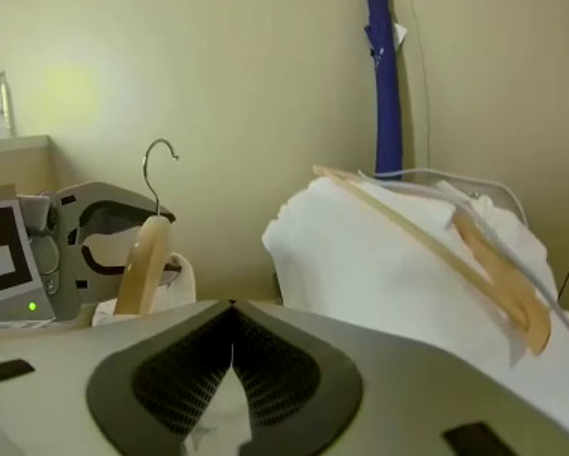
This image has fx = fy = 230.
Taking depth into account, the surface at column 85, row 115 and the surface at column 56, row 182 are 19.1 cm apart.
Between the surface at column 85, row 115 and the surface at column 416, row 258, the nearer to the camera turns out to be the surface at column 416, row 258.
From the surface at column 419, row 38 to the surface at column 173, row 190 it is 66.4 cm.
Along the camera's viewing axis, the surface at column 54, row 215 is 11.0 cm out.
